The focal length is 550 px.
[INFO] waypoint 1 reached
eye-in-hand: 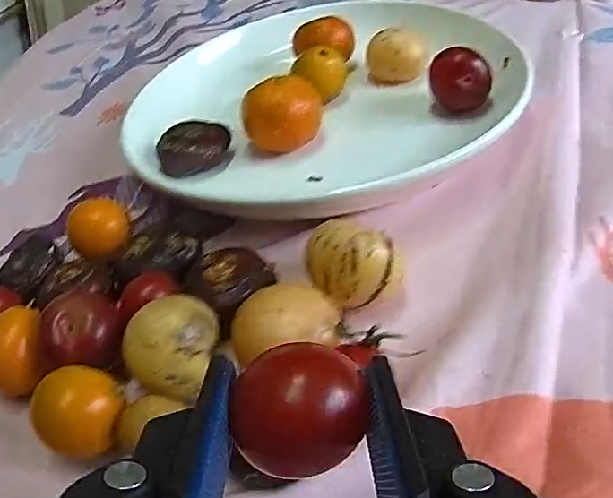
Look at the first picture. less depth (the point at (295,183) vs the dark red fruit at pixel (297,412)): the dark red fruit at pixel (297,412)
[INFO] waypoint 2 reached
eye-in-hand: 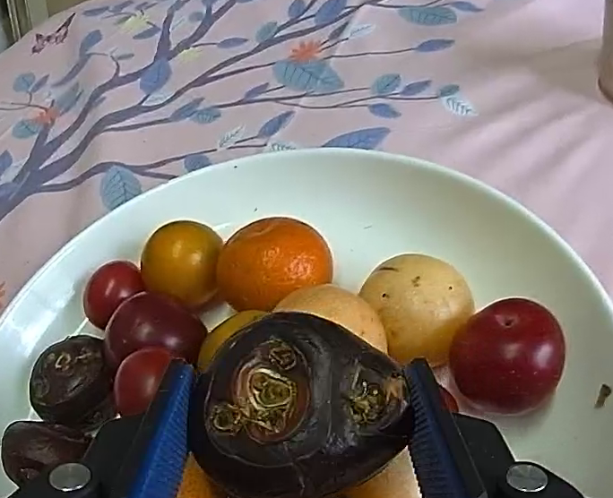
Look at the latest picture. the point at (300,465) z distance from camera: 10cm
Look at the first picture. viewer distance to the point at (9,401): 23cm
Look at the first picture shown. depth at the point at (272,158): 32cm
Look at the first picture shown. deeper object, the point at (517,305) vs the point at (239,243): the point at (239,243)
